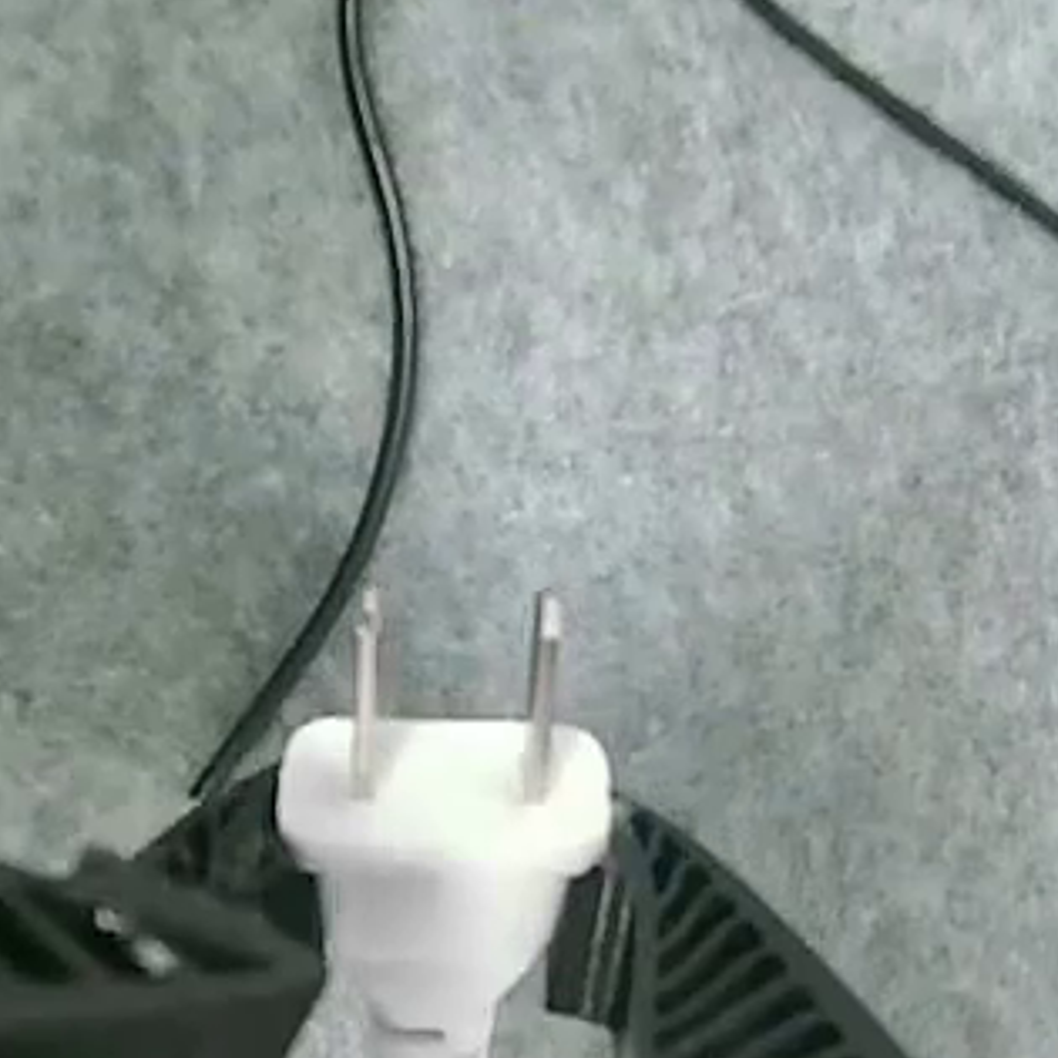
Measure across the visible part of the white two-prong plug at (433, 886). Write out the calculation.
Physical size ≈ 2.3 cm
Edges: (277, 810), (548, 943)
Apparent size = √((548 - 277)² + (943 - 810)²) = 302 px
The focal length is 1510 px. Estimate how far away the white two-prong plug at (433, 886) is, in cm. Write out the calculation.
Distance from the camera = focal length · physical size / apparent size = 1510 · 2.3 / 302 = 11.5 cm
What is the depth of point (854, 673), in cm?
26.6
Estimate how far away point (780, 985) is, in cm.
10.3
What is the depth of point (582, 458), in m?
0.246
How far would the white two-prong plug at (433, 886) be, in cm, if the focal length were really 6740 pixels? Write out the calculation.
Distance from the camera = focal length · physical size / apparent size = 6740 · 2.3 / 302 = 51.3 cm
